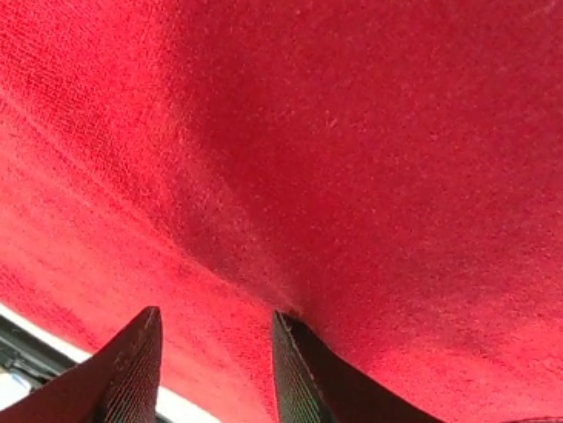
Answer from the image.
(1) Please verify whether the lens is less than 20 cm from the cloth located at x=345, y=63.
[A] Yes [B] No
Solution: [A]
(2) Say which is nearer to the lens: the point at x=426, y=286 or the point at x=482, y=206.
[A] the point at x=482, y=206 [B] the point at x=426, y=286
Solution: [A]
(3) I'd like the distance from the camera to the point at x=480, y=59.
[A] 3.8 cm [B] 1.8 cm [C] 8.1 cm
Solution: [C]
(4) What's the range from the camera to the point at x=443, y=354?
[A] 14.8 cm [B] 22.6 cm
Solution: [A]
